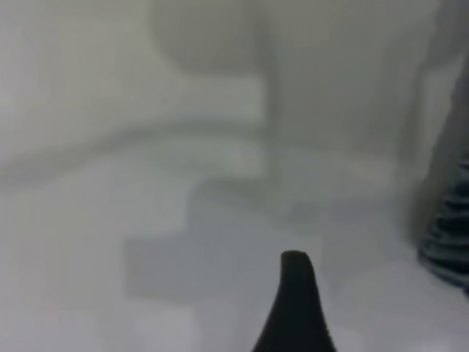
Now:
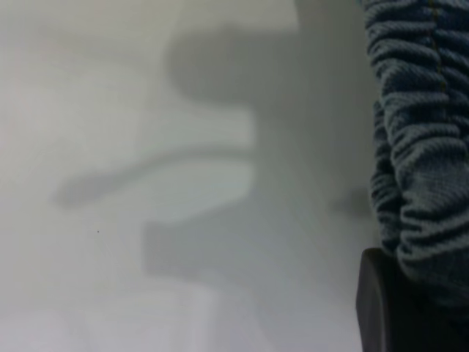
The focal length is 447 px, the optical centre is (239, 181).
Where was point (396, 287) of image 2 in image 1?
on the gripper
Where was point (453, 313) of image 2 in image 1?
on the gripper
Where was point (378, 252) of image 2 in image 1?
on the gripper
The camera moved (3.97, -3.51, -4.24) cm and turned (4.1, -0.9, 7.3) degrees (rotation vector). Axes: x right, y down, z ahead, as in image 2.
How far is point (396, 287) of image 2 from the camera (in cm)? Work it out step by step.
Match in image 1: it moves with the camera, so can't triangulate
Estimated depth: about 10.4 cm
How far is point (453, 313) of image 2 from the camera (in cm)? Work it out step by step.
Match in image 1: it moves with the camera, so can't triangulate
Estimated depth: about 9.7 cm
